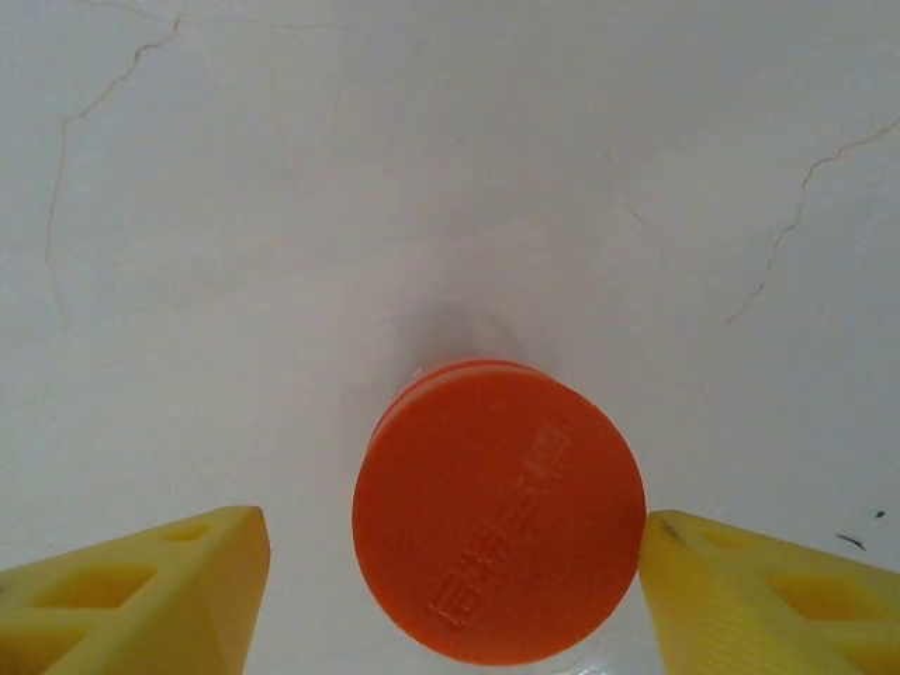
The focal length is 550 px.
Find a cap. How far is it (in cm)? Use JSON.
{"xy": [495, 549], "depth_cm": 9.5}
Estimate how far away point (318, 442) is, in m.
0.199
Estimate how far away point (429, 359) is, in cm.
20.0
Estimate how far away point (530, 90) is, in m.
0.200
